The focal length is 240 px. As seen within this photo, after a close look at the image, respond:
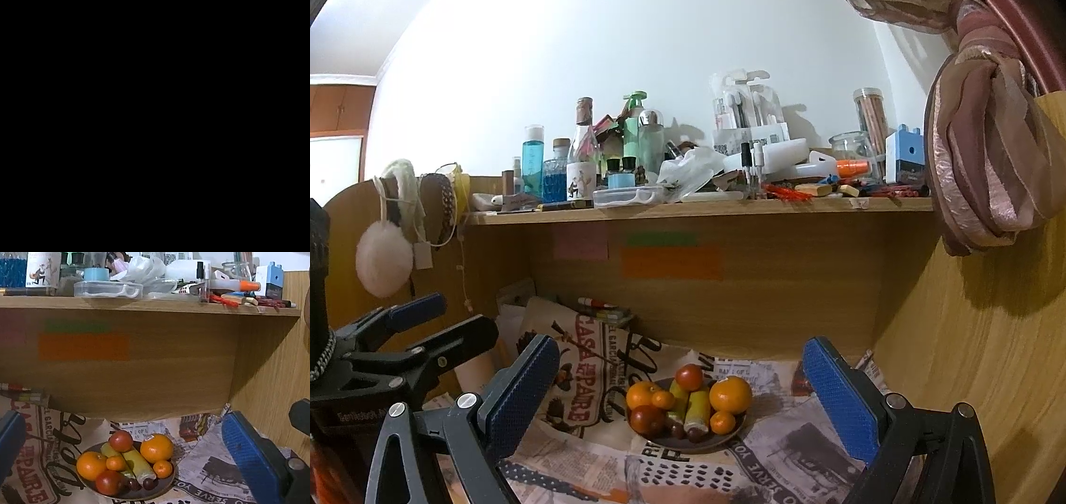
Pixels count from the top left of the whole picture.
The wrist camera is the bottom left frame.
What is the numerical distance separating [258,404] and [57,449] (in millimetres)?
488

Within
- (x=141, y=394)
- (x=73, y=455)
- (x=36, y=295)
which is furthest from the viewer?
(x=141, y=394)

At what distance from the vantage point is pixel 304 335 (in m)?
0.42

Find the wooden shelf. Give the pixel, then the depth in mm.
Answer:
[94,302], 282 mm

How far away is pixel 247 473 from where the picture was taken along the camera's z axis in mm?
90

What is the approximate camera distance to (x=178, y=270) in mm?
370

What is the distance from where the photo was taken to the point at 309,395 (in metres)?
0.42

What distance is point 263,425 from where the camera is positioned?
21.70 inches

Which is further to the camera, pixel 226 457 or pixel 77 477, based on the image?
pixel 226 457

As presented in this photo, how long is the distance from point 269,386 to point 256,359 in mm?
81

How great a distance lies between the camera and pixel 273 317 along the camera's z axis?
502 millimetres

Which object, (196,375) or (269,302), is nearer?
(269,302)

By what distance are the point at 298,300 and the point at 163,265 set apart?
302mm

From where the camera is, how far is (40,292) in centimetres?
26.4

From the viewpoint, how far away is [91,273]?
282mm

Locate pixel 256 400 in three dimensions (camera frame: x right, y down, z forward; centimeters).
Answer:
(26.6, 6.6, 57.7)

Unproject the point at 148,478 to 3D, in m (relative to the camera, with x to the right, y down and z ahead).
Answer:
(-0.008, 0.188, 0.413)

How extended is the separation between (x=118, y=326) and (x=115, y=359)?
79 mm
